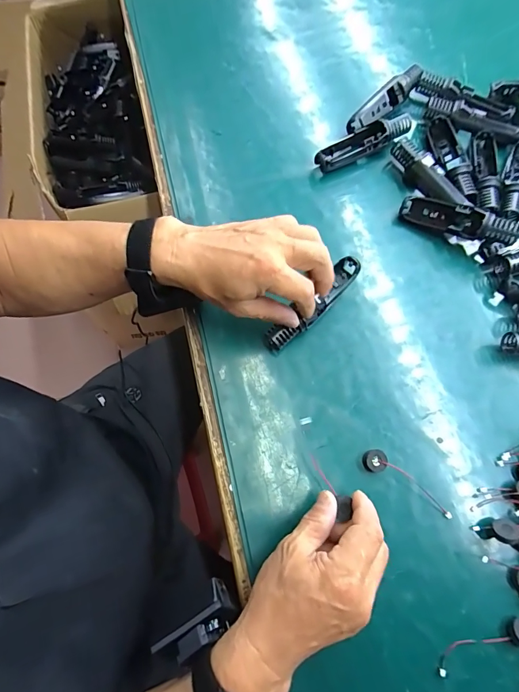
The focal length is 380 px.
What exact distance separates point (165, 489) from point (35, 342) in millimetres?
836

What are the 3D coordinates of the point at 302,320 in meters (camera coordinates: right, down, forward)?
(0.043, -0.025, 0.387)

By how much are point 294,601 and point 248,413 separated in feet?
0.549

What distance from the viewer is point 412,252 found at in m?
0.456

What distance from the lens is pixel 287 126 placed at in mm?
511

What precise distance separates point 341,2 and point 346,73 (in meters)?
0.134

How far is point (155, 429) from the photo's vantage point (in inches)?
22.61

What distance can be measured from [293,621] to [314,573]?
1.35 inches

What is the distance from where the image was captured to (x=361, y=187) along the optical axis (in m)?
0.479

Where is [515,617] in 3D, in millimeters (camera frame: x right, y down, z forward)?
(219, 234, 319)

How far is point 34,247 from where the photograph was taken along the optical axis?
0.331 metres

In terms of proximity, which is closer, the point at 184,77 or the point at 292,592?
the point at 292,592

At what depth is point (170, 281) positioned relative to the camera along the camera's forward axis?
13.20 inches

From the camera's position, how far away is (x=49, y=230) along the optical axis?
336 mm

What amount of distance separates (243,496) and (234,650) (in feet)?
0.389

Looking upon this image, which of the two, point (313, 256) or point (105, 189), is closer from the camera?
point (313, 256)

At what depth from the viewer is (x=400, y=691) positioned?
29.9 cm

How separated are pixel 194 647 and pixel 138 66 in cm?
67.6

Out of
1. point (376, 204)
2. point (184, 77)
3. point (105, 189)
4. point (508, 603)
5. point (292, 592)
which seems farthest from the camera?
point (105, 189)

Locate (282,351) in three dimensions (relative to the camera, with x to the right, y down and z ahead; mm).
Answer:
(23, 7, 398)

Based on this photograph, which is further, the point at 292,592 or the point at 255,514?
the point at 255,514

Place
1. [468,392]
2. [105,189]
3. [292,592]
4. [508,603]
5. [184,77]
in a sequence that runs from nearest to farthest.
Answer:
1. [292,592]
2. [508,603]
3. [468,392]
4. [184,77]
5. [105,189]

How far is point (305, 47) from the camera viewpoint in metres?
0.570
